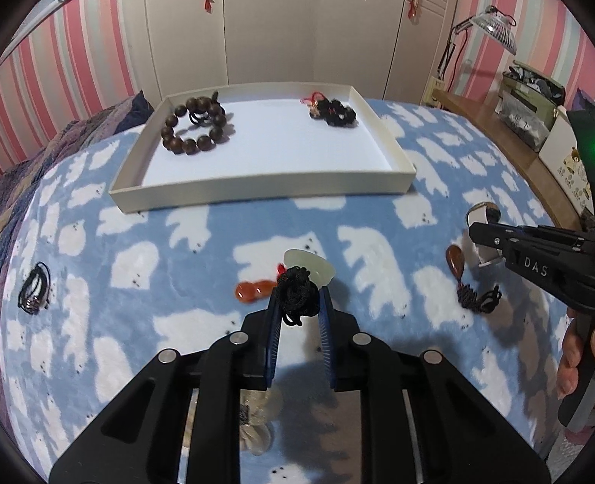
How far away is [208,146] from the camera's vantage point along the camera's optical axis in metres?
0.268

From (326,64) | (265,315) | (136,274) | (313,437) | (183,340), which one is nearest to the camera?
(265,315)

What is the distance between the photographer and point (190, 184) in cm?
19.9

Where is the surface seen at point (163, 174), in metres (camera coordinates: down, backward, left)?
(-0.083, -0.247, 0.165)

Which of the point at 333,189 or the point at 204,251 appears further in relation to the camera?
the point at 333,189

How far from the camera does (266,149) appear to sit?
278 millimetres

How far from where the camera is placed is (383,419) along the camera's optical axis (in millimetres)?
42

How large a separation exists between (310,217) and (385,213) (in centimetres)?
8.3

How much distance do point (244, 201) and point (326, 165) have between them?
109mm

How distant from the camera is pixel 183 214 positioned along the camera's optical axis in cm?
22.0

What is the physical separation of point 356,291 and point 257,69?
105.5 cm

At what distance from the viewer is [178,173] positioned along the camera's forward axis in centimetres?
24.9

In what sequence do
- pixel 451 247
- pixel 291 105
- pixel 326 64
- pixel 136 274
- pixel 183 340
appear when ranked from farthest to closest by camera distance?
1. pixel 326 64
2. pixel 291 105
3. pixel 451 247
4. pixel 136 274
5. pixel 183 340

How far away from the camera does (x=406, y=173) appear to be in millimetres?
225

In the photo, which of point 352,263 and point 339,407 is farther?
point 352,263

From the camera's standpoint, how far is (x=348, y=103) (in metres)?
0.371

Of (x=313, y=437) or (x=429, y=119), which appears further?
(x=429, y=119)

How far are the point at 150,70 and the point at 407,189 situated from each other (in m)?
1.097

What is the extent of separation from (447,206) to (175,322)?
12.82 inches

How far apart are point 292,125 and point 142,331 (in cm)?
31.7

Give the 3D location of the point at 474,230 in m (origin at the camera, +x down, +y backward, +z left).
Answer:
(-0.010, -0.170, -0.162)

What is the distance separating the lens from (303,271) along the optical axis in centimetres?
12.5

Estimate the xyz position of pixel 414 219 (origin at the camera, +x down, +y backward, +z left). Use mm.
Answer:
(-25, -237, -130)
